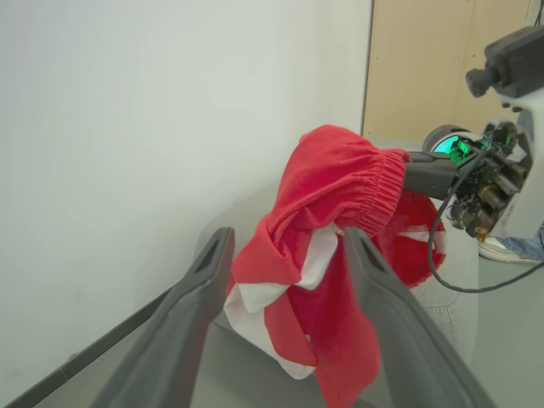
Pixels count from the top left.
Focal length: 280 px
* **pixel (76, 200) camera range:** 65 cm.
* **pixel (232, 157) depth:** 102 cm.
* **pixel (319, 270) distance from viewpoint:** 15 cm.
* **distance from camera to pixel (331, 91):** 149 cm.
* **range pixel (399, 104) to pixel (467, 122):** 41 cm.
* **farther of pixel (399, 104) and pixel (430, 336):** Pixel (399, 104).
